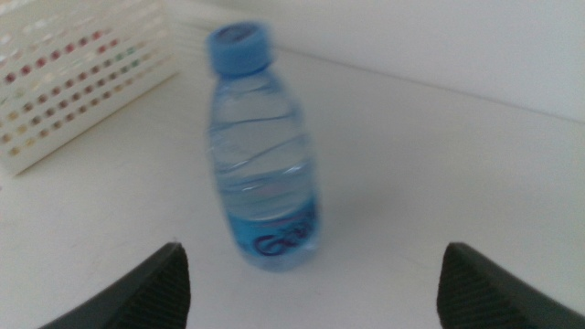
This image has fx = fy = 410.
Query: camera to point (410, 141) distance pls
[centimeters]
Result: about 37.5 cm
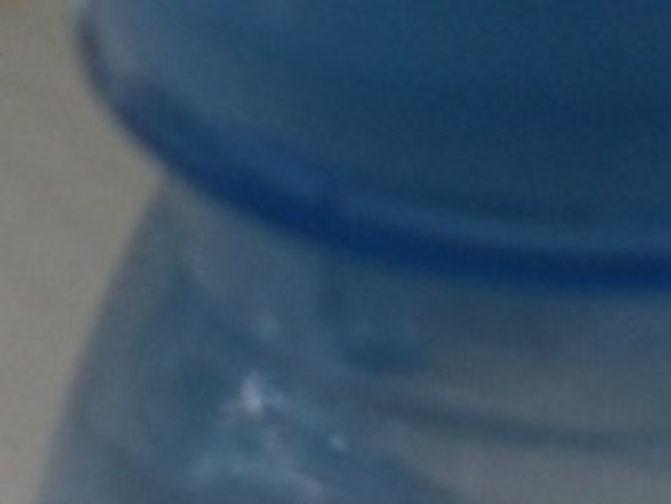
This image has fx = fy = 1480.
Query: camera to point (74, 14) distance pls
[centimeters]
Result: about 35.9 cm
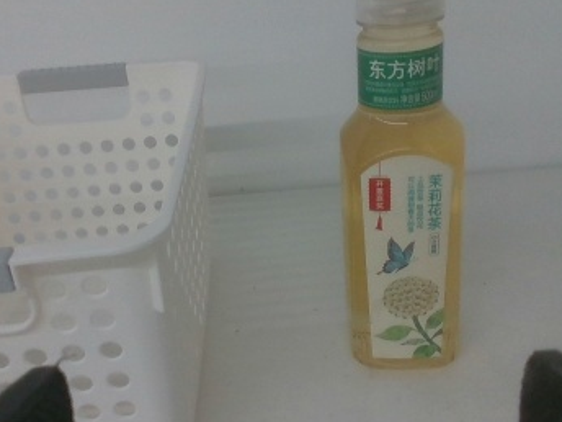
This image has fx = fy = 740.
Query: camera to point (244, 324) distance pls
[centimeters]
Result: about 46.3 cm
